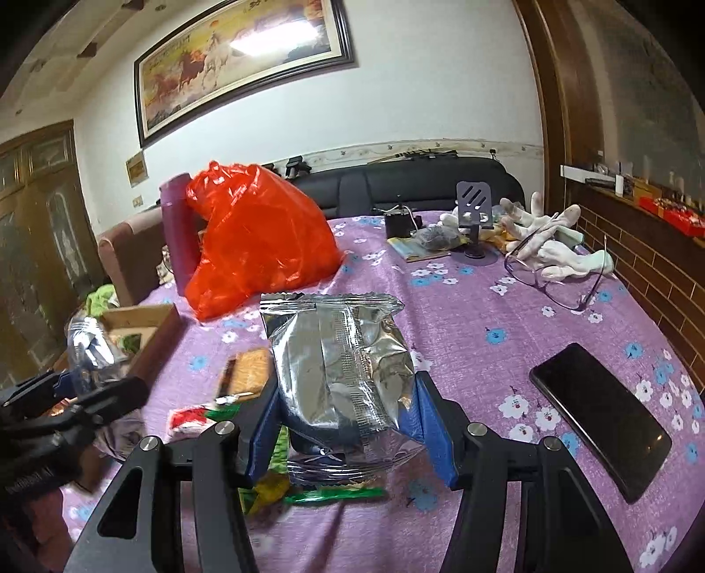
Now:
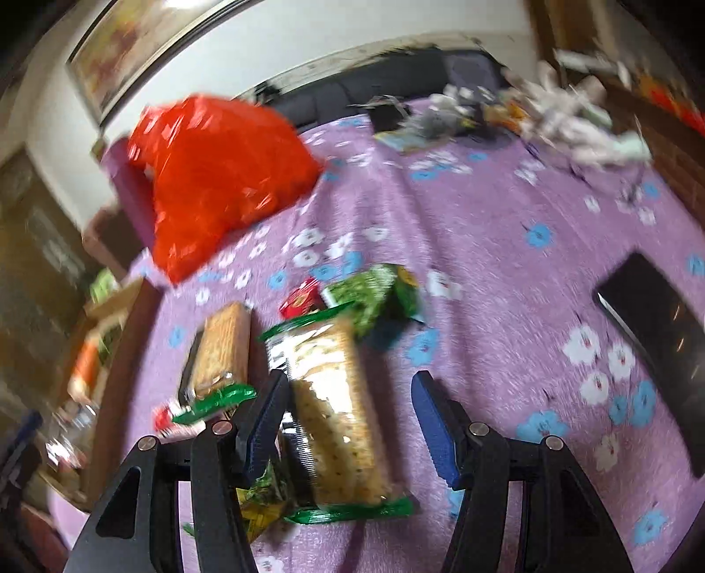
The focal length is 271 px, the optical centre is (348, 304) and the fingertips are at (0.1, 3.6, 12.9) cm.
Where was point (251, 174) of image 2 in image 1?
[288, 250]
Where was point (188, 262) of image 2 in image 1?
[217, 306]
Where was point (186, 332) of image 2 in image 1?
[208, 361]
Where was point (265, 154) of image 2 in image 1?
[302, 237]
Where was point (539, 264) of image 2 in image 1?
[491, 355]
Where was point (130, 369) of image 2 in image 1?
[148, 377]
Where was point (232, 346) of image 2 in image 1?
[265, 374]
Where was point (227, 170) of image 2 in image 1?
[269, 240]
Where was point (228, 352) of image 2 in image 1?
[262, 377]
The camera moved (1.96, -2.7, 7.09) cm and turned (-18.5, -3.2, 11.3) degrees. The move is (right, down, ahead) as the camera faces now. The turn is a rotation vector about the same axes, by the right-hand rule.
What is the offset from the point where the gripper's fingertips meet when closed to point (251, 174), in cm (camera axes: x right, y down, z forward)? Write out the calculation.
Match in image 1: (288, 250)
Lens distortion: too large to triangulate
Depth: about 27.0 cm
Right of the camera: about -11.0 cm
Down from the camera: about -14.8 cm
Offset = (right, down, depth) - fingertips = (-11.0, -14.8, 27.0) - (0.1, 3.6, 12.9) = (-11.1, -18.4, 14.1) cm
If I closed now, would that point be between the fingertips? no
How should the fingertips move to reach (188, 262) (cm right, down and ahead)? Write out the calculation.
Match in image 1: (217, 306)
Lens distortion: too large to triangulate
Depth: about 29.0 cm
Right of the camera: about -19.7 cm
Down from the camera: about -5.1 cm
Offset = (right, down, depth) - fingertips = (-19.7, -5.1, 29.0) - (0.1, 3.6, 12.9) = (-19.8, -8.7, 16.1) cm
If I closed now, would that point be between the fingertips? no
